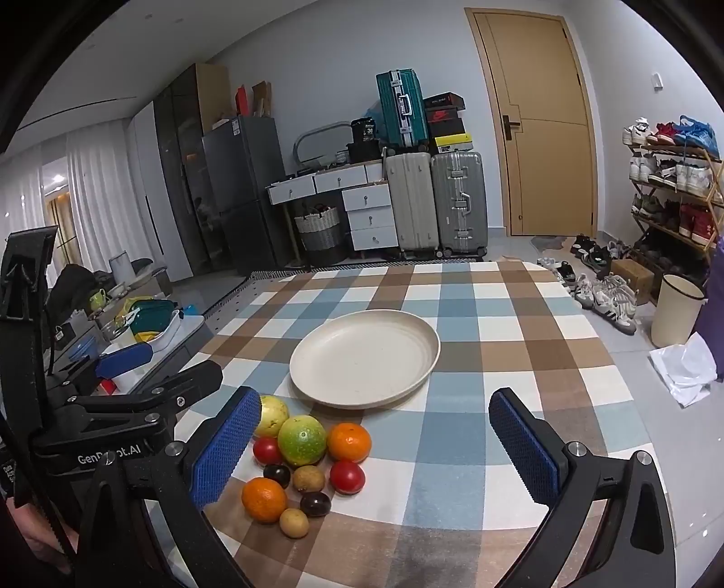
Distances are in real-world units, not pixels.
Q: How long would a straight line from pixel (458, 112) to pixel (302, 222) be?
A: 1.79 m
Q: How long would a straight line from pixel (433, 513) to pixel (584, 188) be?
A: 3.17 m
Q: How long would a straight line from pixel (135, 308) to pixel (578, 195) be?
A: 3.50 m
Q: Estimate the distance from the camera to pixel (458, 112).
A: 2.01 m
